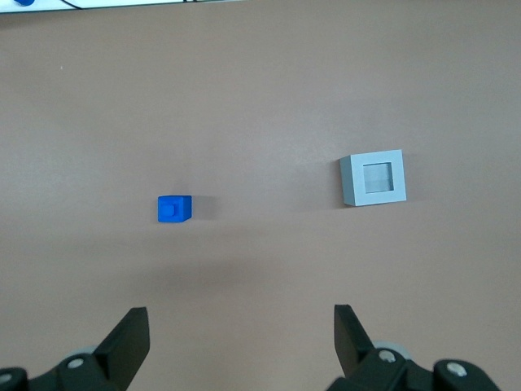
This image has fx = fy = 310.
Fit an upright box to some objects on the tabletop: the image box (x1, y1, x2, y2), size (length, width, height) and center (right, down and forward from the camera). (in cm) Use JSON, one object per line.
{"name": "blue cube", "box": [158, 196, 192, 223], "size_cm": [4.7, 4.5, 7.3], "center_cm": [-15.7, 2.4, 59.1]}
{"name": "light blue square block", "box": [340, 150, 406, 206], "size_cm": [10.0, 8.9, 8.2], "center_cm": [20.2, -3.1, 58.2]}

